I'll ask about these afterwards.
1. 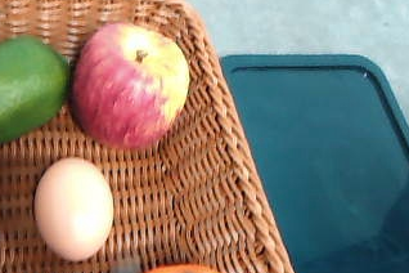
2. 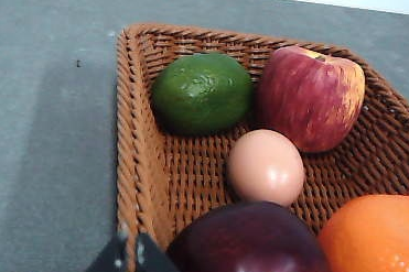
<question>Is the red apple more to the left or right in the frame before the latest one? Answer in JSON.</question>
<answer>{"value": "left"}</answer>
